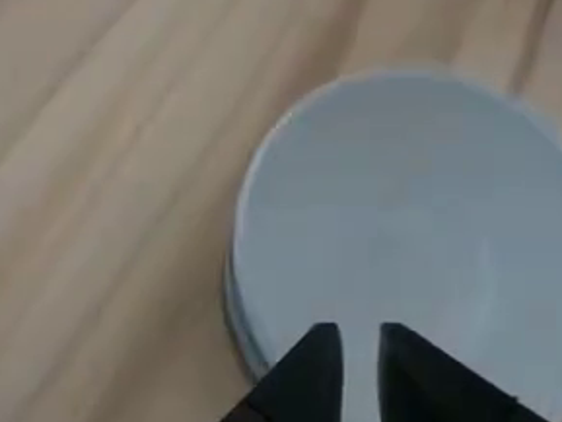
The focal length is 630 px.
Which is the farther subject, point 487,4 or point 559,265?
point 487,4

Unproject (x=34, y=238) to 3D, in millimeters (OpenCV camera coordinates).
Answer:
(-130, 15, 339)

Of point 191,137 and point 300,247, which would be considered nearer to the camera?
point 300,247

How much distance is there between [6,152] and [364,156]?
21.1 cm

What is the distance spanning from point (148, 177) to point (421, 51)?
21.5 centimetres

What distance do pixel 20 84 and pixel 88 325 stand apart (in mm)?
150

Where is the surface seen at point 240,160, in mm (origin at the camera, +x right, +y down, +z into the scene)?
(-24, -30, 384)

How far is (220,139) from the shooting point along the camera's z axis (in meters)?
0.39

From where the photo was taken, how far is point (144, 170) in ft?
1.21

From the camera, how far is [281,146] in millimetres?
235

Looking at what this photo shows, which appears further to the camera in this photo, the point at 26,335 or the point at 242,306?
the point at 26,335

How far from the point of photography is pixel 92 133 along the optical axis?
1.220 feet

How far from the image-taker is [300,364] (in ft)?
0.28

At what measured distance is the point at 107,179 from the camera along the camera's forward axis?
36.2 cm

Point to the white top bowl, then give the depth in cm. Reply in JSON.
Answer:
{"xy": [424, 246], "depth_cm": 26.4}

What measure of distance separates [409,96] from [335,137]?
3.5 cm

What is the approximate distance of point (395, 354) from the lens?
91 millimetres

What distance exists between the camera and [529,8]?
0.49m
